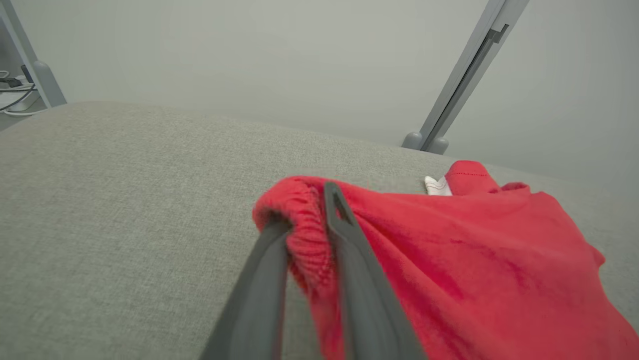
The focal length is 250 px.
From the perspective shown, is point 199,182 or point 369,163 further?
point 369,163

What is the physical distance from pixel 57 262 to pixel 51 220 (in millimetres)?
43

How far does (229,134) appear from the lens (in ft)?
0.99

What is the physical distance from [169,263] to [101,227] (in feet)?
0.21

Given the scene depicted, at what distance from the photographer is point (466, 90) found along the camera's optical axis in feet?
1.78

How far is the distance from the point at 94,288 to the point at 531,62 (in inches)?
28.96

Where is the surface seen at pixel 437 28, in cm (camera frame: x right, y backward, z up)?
(22.9, -46.7, 28.1)

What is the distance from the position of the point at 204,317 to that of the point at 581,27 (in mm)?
733

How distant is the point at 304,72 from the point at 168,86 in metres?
0.36

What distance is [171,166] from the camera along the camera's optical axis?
0.23 metres

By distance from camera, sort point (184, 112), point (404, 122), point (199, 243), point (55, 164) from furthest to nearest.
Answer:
point (404, 122) → point (184, 112) → point (55, 164) → point (199, 243)

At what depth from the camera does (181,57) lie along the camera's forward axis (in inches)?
22.12

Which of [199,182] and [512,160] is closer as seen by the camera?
[199,182]

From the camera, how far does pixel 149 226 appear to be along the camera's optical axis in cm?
18.1

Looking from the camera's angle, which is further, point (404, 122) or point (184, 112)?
point (404, 122)

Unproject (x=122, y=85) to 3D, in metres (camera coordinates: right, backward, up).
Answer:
(-0.526, -0.630, 0.232)

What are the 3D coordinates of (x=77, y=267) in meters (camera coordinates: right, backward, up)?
(-0.158, -0.151, -0.062)

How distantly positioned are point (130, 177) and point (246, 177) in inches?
4.04

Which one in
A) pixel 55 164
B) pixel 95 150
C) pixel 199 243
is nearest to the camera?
pixel 199 243

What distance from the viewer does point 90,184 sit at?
203 mm

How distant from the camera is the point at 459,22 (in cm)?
45.6

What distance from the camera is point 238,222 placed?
197 mm

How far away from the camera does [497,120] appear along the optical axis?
1.897ft
